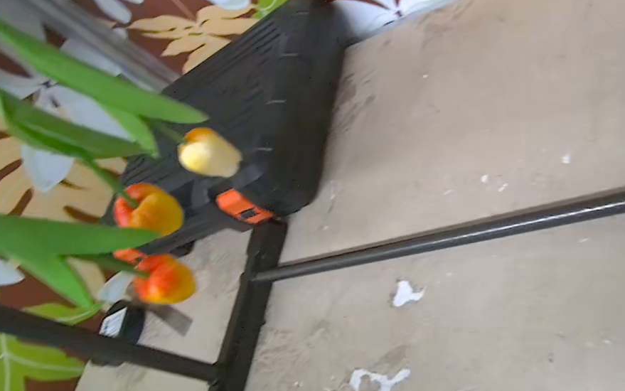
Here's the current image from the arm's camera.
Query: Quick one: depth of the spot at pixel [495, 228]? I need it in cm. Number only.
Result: 33.8
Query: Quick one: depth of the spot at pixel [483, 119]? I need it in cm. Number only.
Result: 40.5
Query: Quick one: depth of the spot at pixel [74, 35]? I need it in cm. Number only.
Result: 87.7
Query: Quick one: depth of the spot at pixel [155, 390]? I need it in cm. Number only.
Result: 61.2
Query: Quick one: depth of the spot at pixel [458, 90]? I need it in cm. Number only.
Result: 44.7
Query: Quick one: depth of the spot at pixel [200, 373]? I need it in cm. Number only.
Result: 47.3
